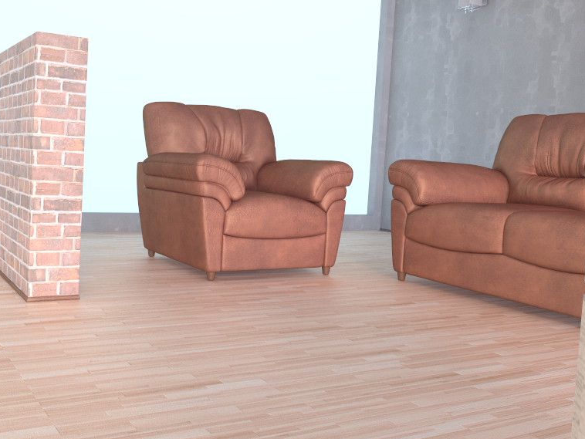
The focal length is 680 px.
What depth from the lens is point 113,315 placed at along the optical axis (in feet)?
8.34

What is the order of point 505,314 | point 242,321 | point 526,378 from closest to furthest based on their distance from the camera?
point 526,378 < point 242,321 < point 505,314

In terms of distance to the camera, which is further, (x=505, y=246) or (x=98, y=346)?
(x=505, y=246)

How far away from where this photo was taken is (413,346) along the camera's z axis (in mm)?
2388

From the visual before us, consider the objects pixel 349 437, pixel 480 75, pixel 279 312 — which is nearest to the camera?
pixel 349 437

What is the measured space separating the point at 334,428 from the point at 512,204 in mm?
2235

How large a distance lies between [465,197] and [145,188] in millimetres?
1777

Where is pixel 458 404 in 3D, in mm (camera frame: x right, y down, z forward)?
(436, 488, 1835)

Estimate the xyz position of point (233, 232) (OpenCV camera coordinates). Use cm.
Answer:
(-29, 6, 337)

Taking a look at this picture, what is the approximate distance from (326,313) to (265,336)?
1.55 ft

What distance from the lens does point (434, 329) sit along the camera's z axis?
2.65 metres

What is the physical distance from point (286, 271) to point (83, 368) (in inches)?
77.7

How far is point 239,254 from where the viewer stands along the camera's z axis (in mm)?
3413

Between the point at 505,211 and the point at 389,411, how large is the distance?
167 centimetres

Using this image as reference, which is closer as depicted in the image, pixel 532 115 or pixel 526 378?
pixel 526 378

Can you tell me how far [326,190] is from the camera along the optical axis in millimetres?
3668

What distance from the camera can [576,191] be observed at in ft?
11.4

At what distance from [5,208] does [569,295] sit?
249 cm

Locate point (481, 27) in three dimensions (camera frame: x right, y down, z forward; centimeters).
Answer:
(150, -153, 547)

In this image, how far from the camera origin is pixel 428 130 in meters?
5.97

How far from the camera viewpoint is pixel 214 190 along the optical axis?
3293mm

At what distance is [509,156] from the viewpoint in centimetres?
395

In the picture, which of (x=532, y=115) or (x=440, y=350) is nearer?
(x=440, y=350)
